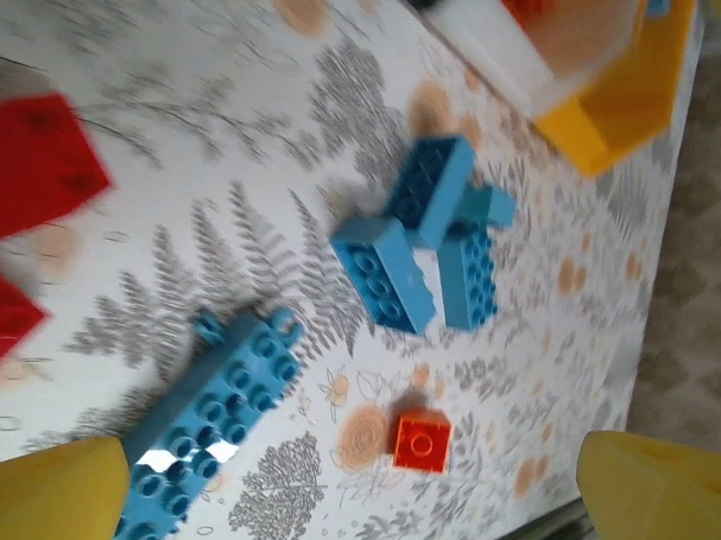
Nudge the small orange brick near (421, 440) a little rightward in the picture: are the long blue brick near (210, 427) and the small orange brick near (421, 440) then closer together or further apart? Answer: Further apart
From the camera's view, which side of the small orange brick near (421, 440) should you push, right or left, to slide it toward the long blue brick near (210, 427)? Answer: Right
